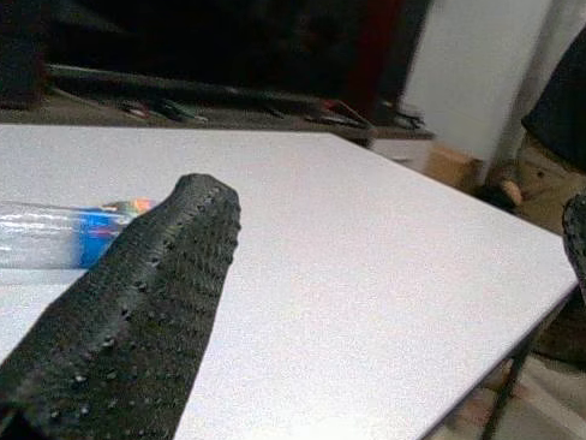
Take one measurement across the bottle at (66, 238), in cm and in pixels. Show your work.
Actual span ≈ 5.1 cm
Edges: (66, 207), (67, 270)
Span in pixels = √((67 - 66)² + (270 - 207)²) = 63 px
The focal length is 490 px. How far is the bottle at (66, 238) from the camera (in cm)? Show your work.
Distance from the camera = focal length · actual span / span in pixels = 490 · 5.1 / 63 = 39.7 cm
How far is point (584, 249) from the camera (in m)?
0.094
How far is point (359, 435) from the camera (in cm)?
32.4
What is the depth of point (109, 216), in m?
0.412
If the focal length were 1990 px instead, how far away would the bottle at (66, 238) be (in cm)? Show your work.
Distance from the camera = focal length · actual span / span in pixels = 1990 · 5.1 / 63 = 161.1 cm
